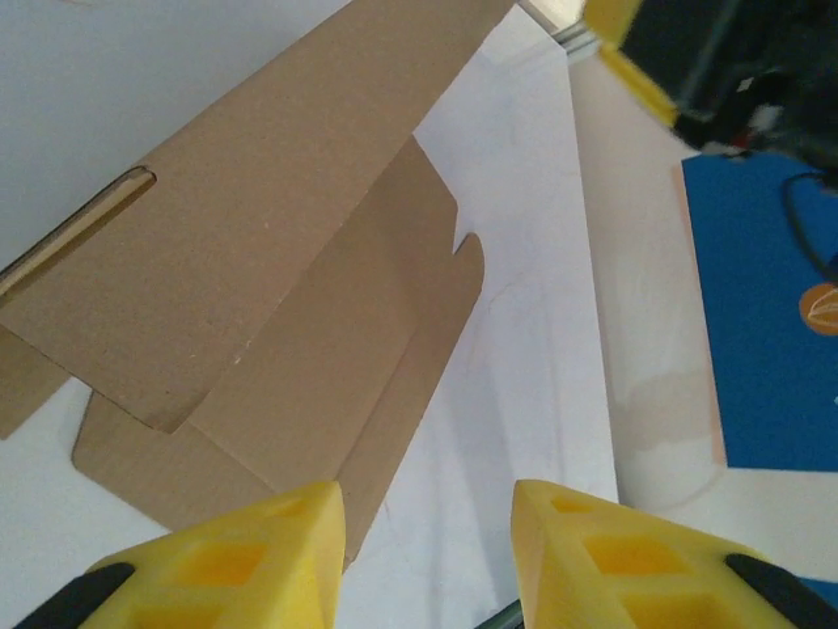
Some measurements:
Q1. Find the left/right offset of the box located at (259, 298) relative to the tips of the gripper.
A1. 52 millimetres to the left

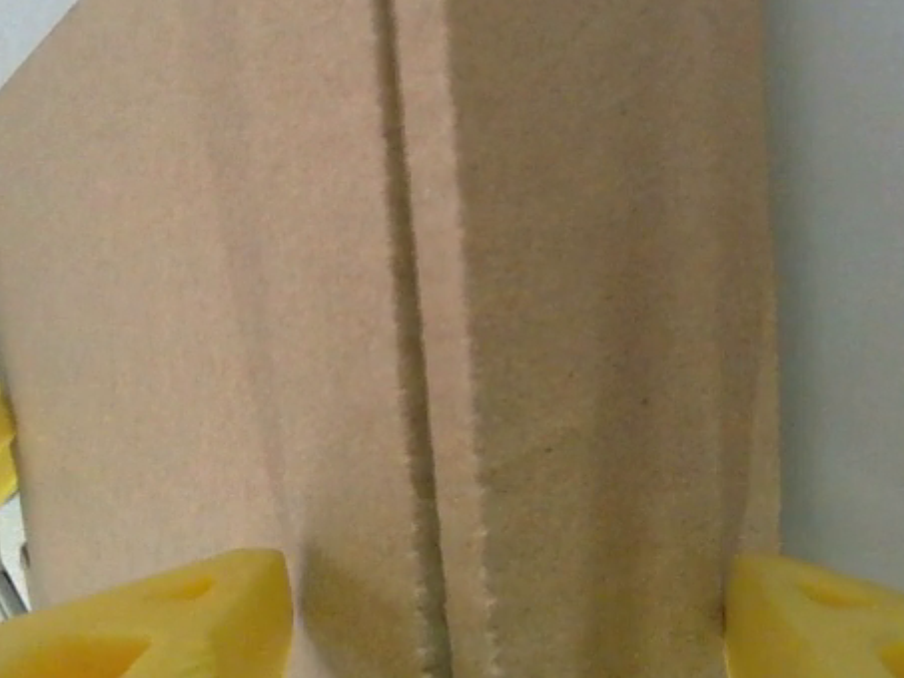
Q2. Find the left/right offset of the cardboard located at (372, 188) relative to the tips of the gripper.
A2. 13 millimetres to the left

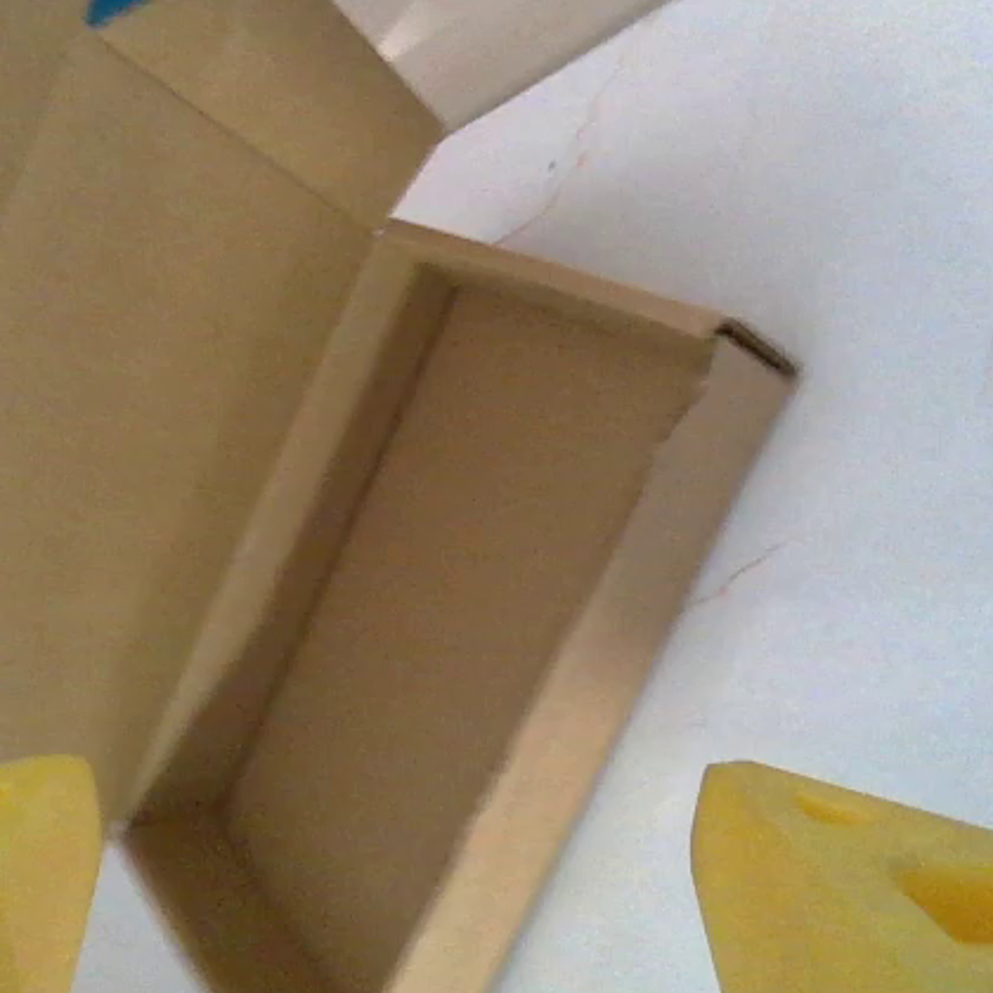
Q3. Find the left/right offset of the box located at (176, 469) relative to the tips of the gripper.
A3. 73 millimetres to the left

